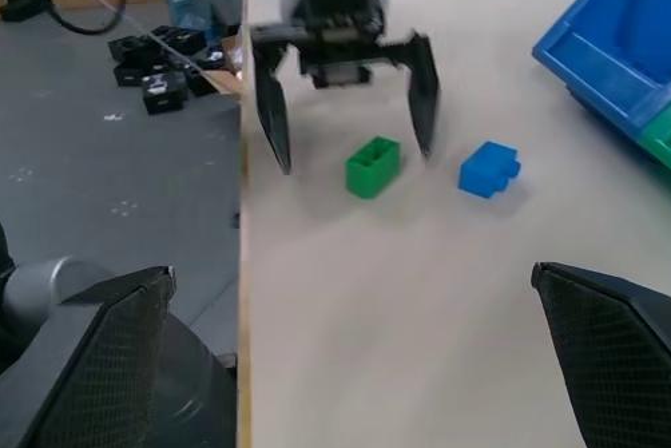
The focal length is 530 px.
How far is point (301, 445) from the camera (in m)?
0.184
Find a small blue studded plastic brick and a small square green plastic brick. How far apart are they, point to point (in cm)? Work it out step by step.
Small blue studded plastic brick: pixel (487, 173), depth ≈ 27.9 cm
Small square green plastic brick: pixel (373, 166), depth ≈ 27.5 cm
Offset in the image plane ≈ 6.0 cm
Depth offset = 27.9 − 27.5 = 0.4 cm
Distance = √(offset in the image plane² + depth offset²) = √(6.0² + 0.4²) = 6.0 cm
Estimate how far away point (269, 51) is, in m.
0.308
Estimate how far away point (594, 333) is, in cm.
8.2
